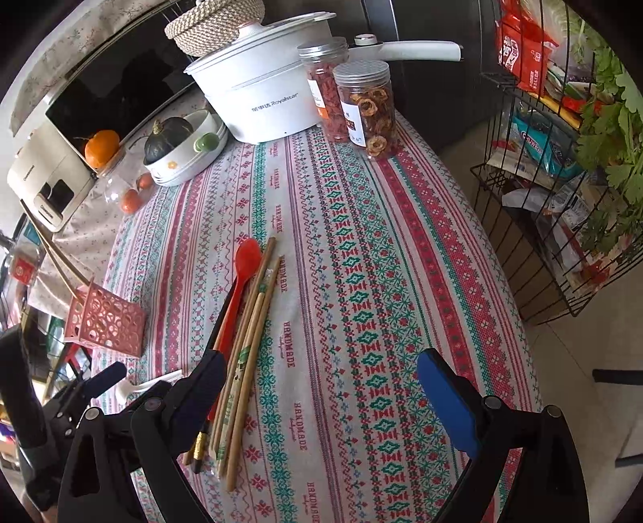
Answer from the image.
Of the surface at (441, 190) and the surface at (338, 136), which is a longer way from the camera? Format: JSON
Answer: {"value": "surface at (338, 136)"}
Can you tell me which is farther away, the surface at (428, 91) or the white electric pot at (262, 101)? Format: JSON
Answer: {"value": "surface at (428, 91)"}
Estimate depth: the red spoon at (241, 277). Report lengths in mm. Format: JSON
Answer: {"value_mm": 237}
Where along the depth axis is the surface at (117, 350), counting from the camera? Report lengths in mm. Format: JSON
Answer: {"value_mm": 211}
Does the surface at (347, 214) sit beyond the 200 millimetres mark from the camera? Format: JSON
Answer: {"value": true}
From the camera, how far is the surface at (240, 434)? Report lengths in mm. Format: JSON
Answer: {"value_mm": 182}
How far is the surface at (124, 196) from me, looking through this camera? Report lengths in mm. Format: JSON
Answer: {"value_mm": 369}
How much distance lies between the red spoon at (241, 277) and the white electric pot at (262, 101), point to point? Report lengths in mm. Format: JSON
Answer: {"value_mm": 235}
